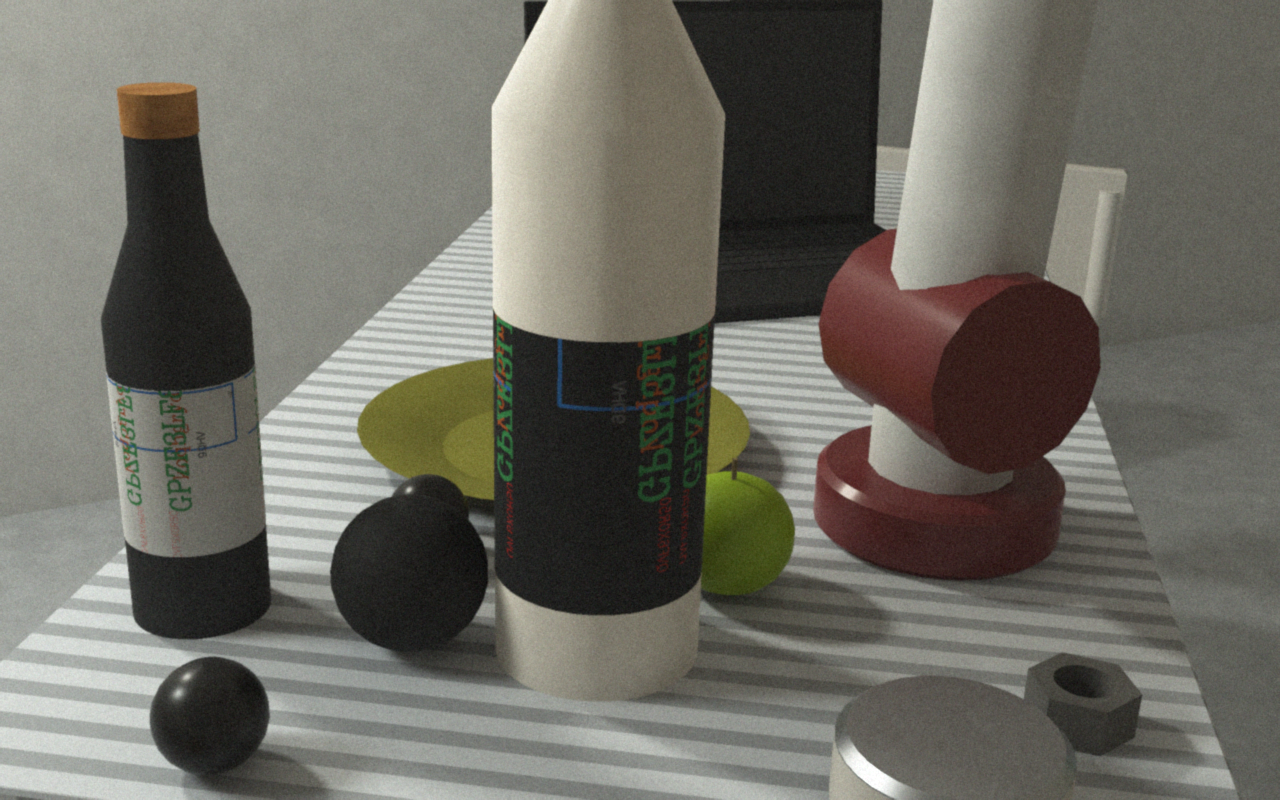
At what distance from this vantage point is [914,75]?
3418mm

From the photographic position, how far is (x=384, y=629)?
596 mm

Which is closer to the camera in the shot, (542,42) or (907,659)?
(542,42)

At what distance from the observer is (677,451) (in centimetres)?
56.7

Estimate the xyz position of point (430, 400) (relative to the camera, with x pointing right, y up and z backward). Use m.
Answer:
(-0.124, 0.000, -0.866)

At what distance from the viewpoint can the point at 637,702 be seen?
0.594 meters

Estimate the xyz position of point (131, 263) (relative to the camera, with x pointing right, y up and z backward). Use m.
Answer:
(-0.203, 0.054, -0.581)

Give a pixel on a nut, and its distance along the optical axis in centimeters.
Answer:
(1086, 701), 56.8 centimeters

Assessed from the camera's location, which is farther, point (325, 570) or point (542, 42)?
point (325, 570)

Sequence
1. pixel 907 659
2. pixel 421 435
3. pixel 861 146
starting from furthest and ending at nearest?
pixel 861 146
pixel 421 435
pixel 907 659

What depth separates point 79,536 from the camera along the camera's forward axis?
9.074 ft

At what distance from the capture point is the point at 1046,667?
0.590m

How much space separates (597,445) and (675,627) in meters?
0.094

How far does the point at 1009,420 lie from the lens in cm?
68.2

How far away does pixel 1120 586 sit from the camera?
700mm

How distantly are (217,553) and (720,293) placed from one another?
0.544m

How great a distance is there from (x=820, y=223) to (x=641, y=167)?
0.791m

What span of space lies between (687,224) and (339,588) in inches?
8.32
